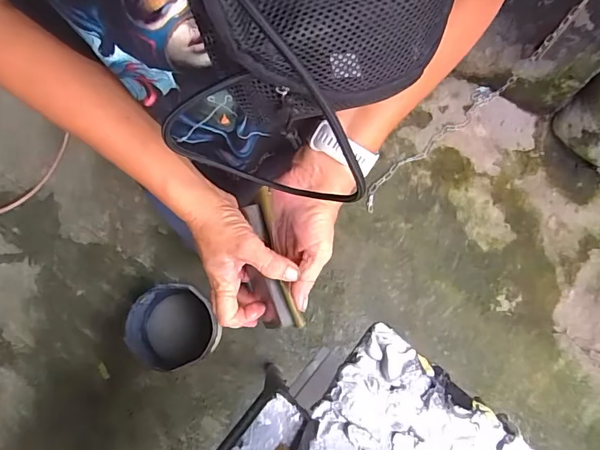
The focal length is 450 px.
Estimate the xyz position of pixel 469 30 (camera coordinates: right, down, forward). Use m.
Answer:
(0.149, -0.172, 0.404)

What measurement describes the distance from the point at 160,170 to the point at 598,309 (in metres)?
1.448

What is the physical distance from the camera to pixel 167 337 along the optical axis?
4.081 feet

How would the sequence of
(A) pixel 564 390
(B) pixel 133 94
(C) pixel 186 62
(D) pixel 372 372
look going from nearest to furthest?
1. (C) pixel 186 62
2. (B) pixel 133 94
3. (D) pixel 372 372
4. (A) pixel 564 390

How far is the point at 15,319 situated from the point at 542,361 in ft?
5.189

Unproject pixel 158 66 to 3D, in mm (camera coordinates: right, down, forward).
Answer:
(-111, -124, 348)

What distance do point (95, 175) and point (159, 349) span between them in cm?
62.0

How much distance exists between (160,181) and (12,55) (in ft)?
0.500

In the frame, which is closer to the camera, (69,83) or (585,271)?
(69,83)

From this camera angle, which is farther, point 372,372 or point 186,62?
point 372,372

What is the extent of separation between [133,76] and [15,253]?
129.7 cm

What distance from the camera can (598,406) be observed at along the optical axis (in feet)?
4.377

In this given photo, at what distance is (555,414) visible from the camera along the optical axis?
1.299 meters

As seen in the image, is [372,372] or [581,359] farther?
[581,359]

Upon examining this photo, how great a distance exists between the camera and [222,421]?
1284 mm

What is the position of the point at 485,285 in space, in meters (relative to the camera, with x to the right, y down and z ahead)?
(0.563, 0.183, 1.397)

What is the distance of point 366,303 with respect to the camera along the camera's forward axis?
138.4 centimetres

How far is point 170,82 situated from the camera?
0.377 metres

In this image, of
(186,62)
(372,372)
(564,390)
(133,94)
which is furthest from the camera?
(564,390)

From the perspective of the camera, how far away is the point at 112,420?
4.229 ft

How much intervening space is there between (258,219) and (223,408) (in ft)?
3.299

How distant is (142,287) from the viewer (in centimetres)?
139.6

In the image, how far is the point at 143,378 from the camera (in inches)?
52.85
